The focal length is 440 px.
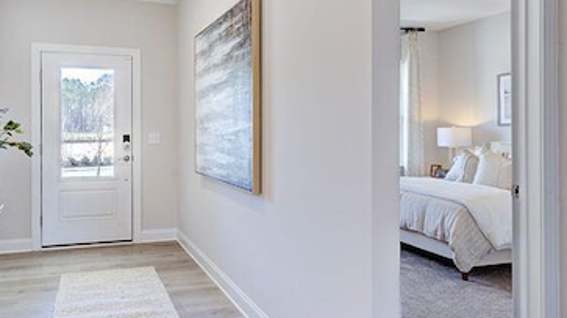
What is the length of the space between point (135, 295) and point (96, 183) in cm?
168

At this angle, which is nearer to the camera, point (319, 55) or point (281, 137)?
point (319, 55)

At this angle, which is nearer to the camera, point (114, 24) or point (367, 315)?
point (367, 315)

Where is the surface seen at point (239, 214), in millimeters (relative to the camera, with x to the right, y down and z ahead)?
(-308, 368, 2923)

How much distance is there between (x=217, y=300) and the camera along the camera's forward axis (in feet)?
9.96

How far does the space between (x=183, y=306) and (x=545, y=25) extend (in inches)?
98.4

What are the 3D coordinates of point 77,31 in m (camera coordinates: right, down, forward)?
(-2.07, -1.28, 4.07)

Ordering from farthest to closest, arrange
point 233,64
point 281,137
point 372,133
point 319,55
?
point 233,64, point 281,137, point 319,55, point 372,133

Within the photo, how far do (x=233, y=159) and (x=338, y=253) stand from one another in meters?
1.17

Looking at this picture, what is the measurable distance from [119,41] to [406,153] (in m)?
4.30

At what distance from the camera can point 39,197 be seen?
3.97 metres

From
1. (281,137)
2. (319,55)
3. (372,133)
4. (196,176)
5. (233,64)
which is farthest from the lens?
(196,176)

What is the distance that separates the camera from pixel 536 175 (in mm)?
2160

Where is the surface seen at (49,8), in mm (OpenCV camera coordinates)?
(-2309, -1489, 3952)

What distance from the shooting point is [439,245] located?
13.2 feet

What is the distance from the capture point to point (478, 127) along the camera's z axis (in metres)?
6.25

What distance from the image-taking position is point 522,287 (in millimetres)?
2226

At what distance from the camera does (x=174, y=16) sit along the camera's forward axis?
453cm

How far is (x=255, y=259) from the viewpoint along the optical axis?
269 cm

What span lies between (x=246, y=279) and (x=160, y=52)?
274 cm

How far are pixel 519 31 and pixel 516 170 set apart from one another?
0.63 m

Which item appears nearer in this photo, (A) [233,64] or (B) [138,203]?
(A) [233,64]

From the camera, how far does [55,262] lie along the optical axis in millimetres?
3653
